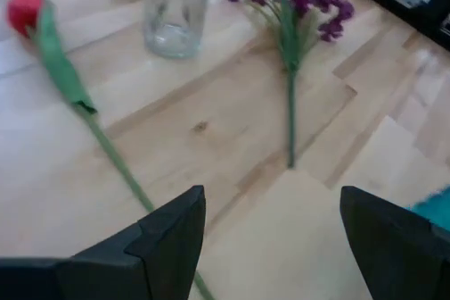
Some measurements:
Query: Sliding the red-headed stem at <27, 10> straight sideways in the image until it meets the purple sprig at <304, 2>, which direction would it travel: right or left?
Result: right
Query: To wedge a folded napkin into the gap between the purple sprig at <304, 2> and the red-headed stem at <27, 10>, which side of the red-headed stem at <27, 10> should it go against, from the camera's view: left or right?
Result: right
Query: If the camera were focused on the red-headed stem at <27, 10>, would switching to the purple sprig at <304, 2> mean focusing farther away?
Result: yes
